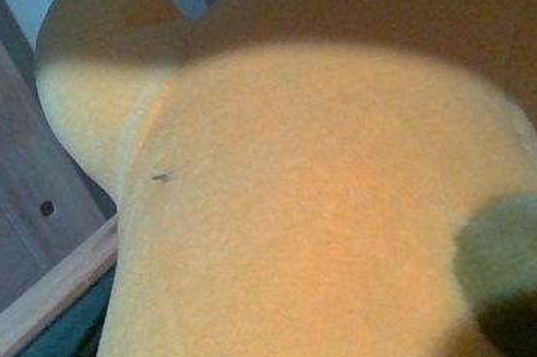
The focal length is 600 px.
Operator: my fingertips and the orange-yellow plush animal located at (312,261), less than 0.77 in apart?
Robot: no
